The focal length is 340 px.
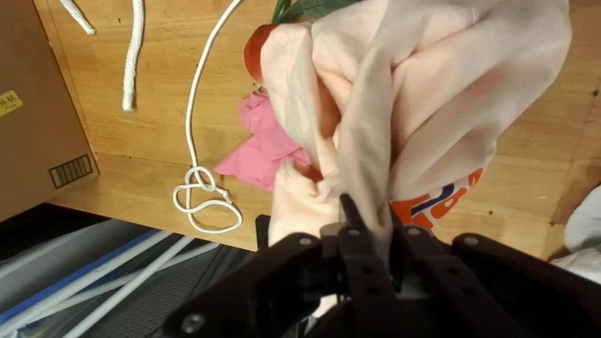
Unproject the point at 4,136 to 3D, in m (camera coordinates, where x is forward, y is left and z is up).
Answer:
(0.529, 0.457, 0.053)

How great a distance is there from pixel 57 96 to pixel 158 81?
21.6 centimetres

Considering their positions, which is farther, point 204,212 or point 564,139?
point 204,212

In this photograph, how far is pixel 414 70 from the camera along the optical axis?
0.158 metres

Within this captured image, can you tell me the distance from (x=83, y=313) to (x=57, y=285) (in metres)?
0.151

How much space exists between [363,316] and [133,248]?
119.2 cm

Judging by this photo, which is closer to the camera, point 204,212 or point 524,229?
point 524,229

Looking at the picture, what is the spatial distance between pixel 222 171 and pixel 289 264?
438 mm

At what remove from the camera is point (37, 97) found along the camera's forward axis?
0.571 metres

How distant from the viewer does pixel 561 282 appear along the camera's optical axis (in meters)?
0.098

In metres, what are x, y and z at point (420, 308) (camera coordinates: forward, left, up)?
(0.091, -0.032, -0.037)

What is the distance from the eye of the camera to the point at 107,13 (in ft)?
1.707

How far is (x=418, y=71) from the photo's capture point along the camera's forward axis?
158mm

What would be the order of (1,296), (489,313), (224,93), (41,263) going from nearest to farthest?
(489,313)
(224,93)
(1,296)
(41,263)

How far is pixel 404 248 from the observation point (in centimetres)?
12.0

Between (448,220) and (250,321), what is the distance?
1.363 ft

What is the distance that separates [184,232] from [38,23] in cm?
43.0

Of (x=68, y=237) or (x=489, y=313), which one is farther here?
(x=68, y=237)

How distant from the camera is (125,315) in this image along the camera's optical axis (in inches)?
45.04

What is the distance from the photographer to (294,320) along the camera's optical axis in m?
0.115

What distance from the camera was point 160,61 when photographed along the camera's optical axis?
0.519 m

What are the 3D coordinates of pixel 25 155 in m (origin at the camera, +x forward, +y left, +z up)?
(0.558, 0.449, 0.025)

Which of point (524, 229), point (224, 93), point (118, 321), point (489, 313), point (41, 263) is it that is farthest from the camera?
point (118, 321)
